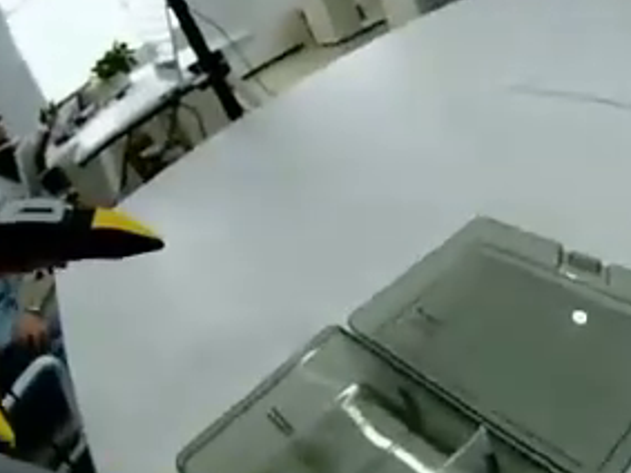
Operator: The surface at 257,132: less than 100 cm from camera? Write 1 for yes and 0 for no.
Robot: 1
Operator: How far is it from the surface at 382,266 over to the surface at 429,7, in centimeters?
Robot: 374.1 cm
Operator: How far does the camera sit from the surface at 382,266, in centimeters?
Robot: 34.2 cm
